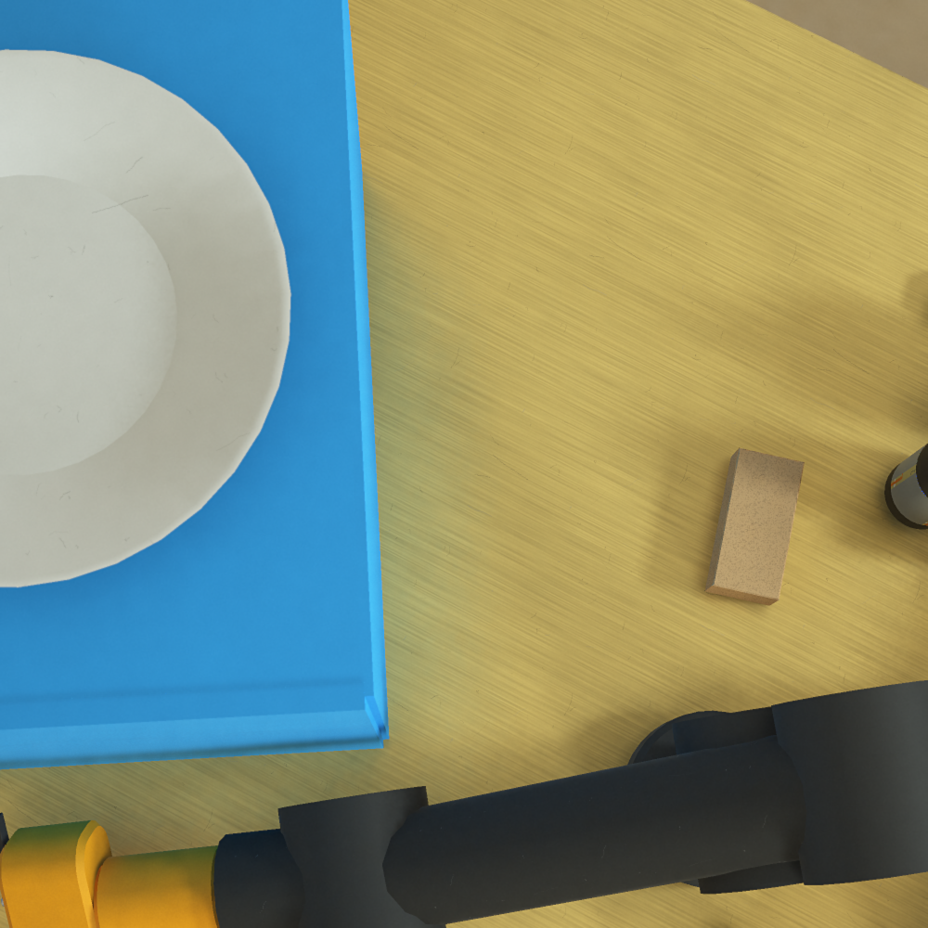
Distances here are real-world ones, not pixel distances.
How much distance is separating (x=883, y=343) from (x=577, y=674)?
0.28 metres

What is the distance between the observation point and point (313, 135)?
0.71m

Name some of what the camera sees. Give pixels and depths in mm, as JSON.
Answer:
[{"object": "box", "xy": [754, 526], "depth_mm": 1056}]

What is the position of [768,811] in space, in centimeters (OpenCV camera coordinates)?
(13.9, 15.9, 81.6)

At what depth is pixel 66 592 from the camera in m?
0.68

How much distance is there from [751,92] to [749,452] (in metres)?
0.24

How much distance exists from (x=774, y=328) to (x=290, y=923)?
474mm

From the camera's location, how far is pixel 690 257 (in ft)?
3.67

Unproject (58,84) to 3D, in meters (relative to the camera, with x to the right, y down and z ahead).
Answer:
(-0.158, -0.148, 0.699)

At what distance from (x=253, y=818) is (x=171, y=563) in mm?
402

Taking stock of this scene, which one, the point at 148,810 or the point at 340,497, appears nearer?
the point at 340,497

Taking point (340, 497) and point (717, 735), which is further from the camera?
point (717, 735)

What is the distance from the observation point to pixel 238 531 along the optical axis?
0.68 metres

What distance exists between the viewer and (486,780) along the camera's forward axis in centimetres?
105.3

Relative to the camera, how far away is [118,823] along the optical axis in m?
1.04

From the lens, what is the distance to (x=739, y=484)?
1.06 metres

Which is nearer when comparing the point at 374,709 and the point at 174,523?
the point at 174,523

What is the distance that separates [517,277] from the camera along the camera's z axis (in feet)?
3.65
